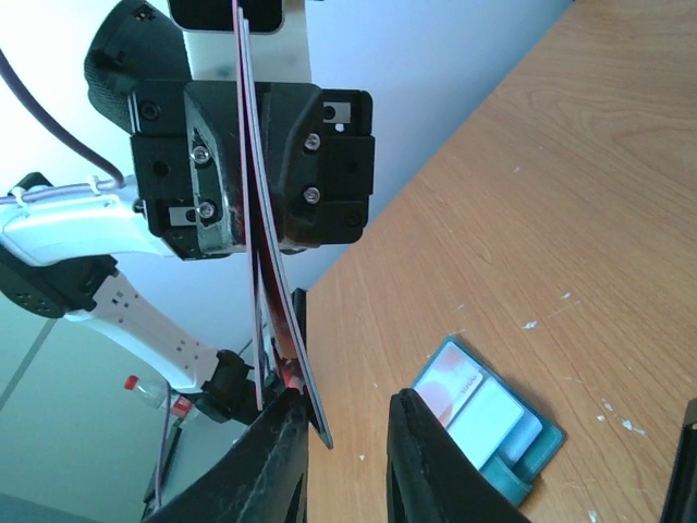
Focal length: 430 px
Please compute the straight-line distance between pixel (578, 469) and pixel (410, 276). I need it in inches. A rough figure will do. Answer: 13
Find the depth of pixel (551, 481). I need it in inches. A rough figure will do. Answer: 11
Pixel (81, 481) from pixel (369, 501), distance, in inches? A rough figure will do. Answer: 47
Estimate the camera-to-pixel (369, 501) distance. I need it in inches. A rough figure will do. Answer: 16
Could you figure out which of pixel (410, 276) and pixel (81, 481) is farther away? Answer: pixel (81, 481)
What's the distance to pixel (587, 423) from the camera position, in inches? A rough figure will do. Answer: 11
